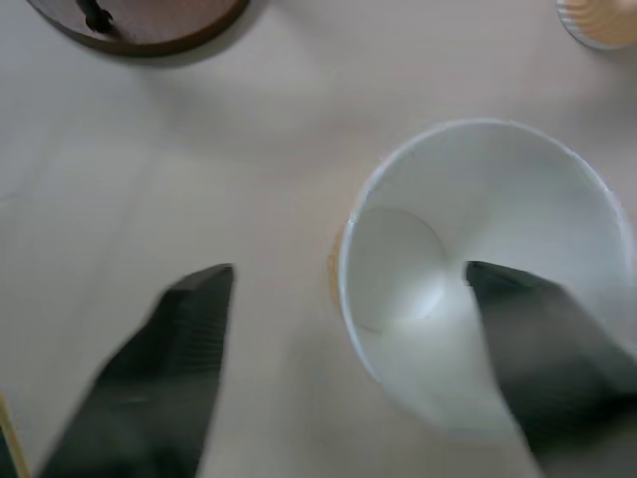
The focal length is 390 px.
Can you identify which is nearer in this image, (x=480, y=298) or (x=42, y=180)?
(x=480, y=298)

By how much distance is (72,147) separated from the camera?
0.531 ft

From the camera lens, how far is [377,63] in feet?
0.62

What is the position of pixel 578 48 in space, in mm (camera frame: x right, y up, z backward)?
(144, 104, -211)

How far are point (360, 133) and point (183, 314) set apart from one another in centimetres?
13.7

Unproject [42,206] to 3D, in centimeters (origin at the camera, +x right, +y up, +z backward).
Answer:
(-11.1, 1.3, -15.9)

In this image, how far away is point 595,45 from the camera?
0.21m

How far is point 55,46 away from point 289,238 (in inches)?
5.00

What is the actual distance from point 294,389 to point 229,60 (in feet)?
0.47

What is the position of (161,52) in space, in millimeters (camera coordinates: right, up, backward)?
(-65, 80, -167)

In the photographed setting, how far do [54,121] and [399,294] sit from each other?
162mm

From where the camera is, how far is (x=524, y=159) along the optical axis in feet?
0.34

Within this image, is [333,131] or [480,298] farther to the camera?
[333,131]

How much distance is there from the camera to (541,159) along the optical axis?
0.333 ft

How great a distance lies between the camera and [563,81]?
0.684 feet

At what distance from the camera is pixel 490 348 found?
8.7 centimetres

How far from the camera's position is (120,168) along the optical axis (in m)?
0.17

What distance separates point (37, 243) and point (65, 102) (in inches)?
2.36

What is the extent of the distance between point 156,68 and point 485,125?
0.458 feet

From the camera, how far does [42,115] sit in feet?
0.53
